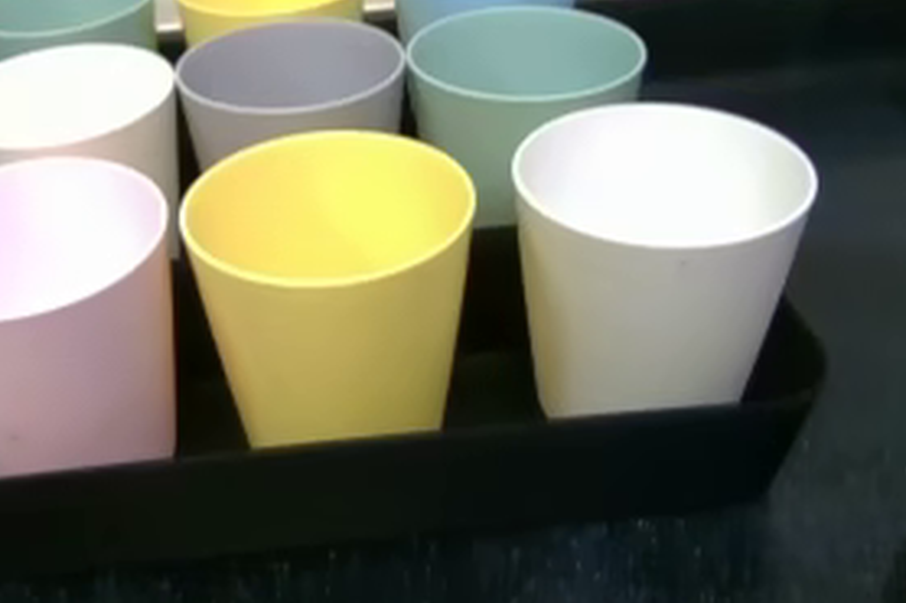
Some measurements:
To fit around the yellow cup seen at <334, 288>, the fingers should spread 2.5in.
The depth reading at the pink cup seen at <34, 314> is 9.2in.
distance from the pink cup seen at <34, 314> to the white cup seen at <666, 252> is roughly 5.7in
